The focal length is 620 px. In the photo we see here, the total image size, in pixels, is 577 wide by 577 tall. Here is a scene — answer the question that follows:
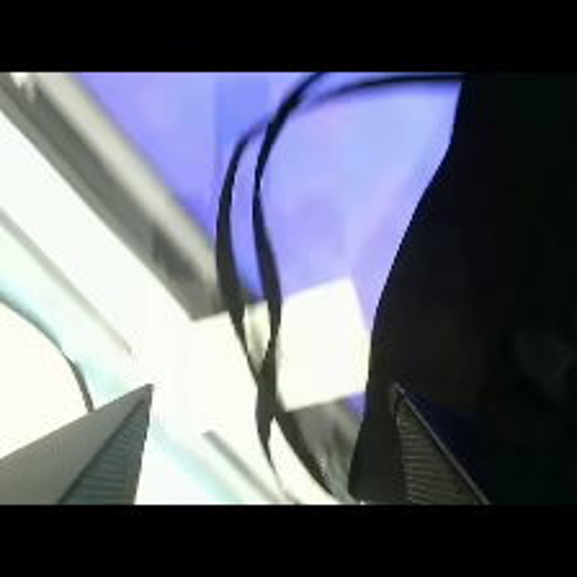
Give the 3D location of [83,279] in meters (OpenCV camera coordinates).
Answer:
(-0.079, -0.008, 0.263)

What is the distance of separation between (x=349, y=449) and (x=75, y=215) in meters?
0.160

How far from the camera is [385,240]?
260 mm

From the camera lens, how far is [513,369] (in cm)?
27.0

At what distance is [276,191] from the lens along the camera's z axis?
0.255 m

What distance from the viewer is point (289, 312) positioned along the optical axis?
10.55 inches

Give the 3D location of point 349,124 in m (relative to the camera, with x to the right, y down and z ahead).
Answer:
(0.032, -0.070, 0.248)

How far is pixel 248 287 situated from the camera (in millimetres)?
266

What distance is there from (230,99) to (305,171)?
1.62 inches

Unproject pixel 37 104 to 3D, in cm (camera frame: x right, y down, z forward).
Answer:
(-9.2, -7.8, 24.6)

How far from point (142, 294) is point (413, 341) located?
119 mm

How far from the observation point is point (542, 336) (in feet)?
0.872

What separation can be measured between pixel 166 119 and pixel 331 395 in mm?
138

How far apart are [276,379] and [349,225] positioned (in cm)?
7.6

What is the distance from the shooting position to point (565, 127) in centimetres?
24.6

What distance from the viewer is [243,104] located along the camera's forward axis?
0.805 ft

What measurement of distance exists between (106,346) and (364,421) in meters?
0.120

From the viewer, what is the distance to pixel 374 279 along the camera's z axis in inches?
10.39
